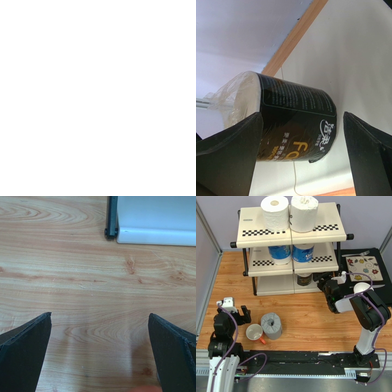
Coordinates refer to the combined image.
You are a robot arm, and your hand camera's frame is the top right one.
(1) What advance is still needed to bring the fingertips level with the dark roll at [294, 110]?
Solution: Around 0.024 metres
